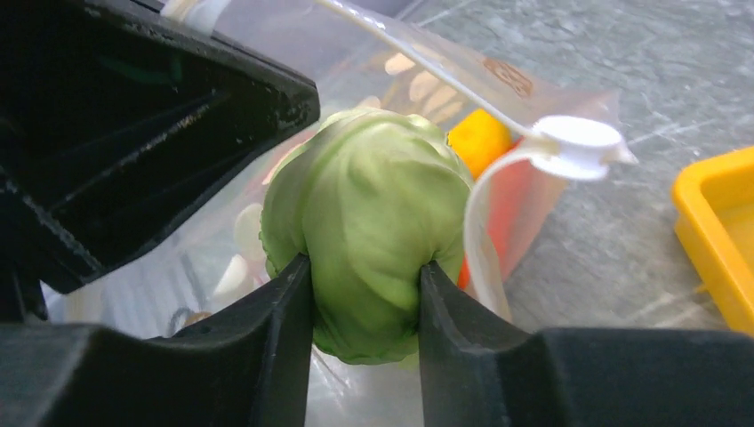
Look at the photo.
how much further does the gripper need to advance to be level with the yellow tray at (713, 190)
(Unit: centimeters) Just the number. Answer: 7.3
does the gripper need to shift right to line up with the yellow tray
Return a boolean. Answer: true
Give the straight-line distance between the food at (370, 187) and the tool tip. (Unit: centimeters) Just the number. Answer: 4.1
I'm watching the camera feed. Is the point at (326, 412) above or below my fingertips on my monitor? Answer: below
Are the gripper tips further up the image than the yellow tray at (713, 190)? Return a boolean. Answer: false
